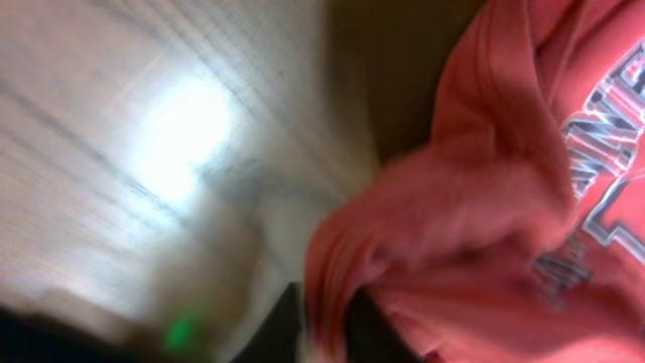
Operator: Is it the point at (332,46) or the point at (202,311) that's closer to the camera?
Robot: The point at (332,46).
Operator: Work out how far the point at (288,61) is from the camera's viewpoint. Use cm.
Robot: 14.5cm.
Operator: I'd like to know the distance between the point at (202,311) and the point at (288,61). Use cm.
Robot: 17.0cm.
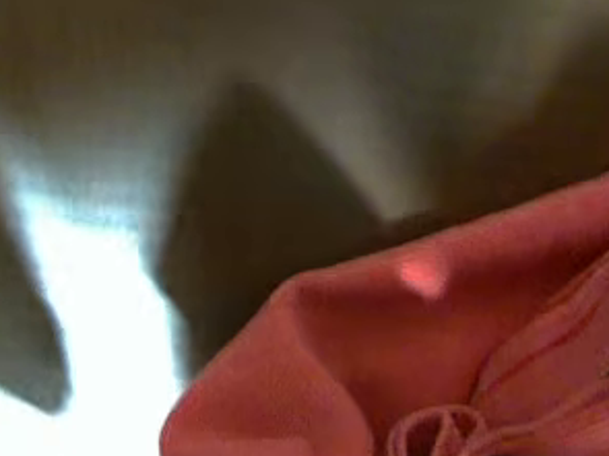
Operator: Is it the point at (566,341) or the point at (17,100) that's closer to the camera?
Robot: The point at (17,100).
Operator: Work out how far the point at (471,341) is from the camera's viewpoint. Use cm.
Robot: 10.9cm.
Operator: I'd like to know the distance between the point at (17,100) and the point at (193,215). Use cm.
Robot: 2.7cm.
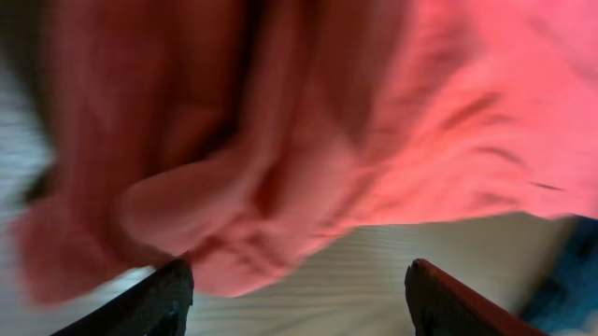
Operator: Is it the point at (192,308) or the point at (381,227) that's closer to the camera?
Robot: The point at (192,308).
Operator: Work out how far the point at (80,20) is from the camera's viewpoint. Use cm.
Robot: 7.9cm.
Operator: I'd like to know the distance between the point at (33,15) and the point at (192,308). Use cm.
Robot: 13.8cm.
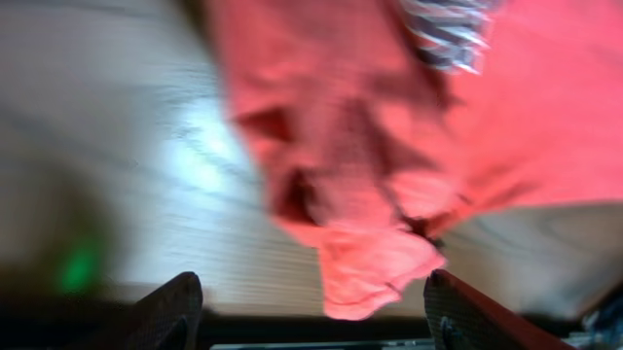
Operator: Is it the point at (228,251) or the point at (473,23) that's closer to the camera?
Robot: The point at (473,23).
Operator: Work out how far the point at (442,59) is from the camera's viewpoint. Use cm.
Robot: 15.2cm.
Operator: I'd like to know the distance between the point at (121,139) and the point at (473,23). Use cm.
Robot: 16.7cm.
